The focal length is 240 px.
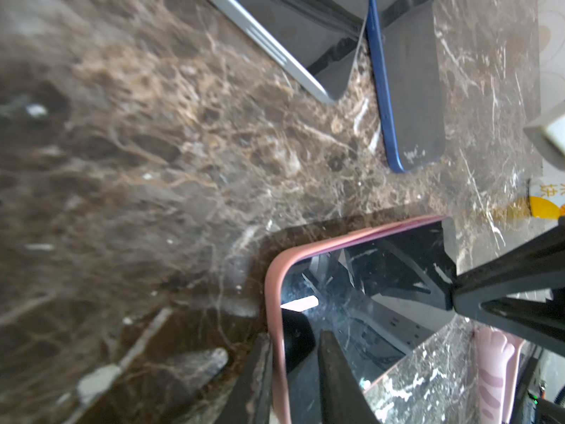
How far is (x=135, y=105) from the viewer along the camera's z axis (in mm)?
75

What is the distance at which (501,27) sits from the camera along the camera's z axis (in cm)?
28.3

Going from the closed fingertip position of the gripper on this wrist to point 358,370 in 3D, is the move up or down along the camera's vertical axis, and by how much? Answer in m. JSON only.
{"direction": "down", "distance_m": 0.019}

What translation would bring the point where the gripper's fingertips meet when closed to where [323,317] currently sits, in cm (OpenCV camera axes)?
(1.3, -0.9, 0.6)

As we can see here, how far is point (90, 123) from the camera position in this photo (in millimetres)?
69

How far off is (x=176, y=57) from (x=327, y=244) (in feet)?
0.281

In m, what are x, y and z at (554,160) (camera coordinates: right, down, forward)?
(0.153, -0.027, 0.125)

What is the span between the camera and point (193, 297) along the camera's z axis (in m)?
0.084

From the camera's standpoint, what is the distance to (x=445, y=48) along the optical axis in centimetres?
19.6

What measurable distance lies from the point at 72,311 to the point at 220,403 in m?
0.057

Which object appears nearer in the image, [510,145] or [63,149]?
[63,149]

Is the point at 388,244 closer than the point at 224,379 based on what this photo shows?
No

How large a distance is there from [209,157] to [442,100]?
0.204 meters

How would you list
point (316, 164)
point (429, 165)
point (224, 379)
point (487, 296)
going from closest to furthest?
1. point (224, 379)
2. point (316, 164)
3. point (487, 296)
4. point (429, 165)

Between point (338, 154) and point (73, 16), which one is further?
point (338, 154)

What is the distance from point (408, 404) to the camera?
16.0cm

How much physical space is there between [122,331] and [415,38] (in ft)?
0.688

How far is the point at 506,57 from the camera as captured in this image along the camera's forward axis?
0.967 ft

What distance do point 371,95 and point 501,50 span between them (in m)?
0.292

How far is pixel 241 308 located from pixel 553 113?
17.6 cm

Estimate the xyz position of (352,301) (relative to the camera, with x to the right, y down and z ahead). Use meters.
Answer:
(0.033, 0.039, 0.110)

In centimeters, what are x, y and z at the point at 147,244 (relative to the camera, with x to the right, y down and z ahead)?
(-4.2, 1.0, 7.7)

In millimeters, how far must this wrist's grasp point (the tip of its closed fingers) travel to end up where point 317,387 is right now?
21

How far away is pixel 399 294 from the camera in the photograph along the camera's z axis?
13.0 centimetres

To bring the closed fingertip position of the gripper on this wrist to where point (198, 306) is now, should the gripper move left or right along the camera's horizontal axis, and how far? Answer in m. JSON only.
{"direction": "left", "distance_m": 0.034}

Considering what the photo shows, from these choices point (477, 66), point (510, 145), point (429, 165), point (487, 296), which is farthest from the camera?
point (510, 145)

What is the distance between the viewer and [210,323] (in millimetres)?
87
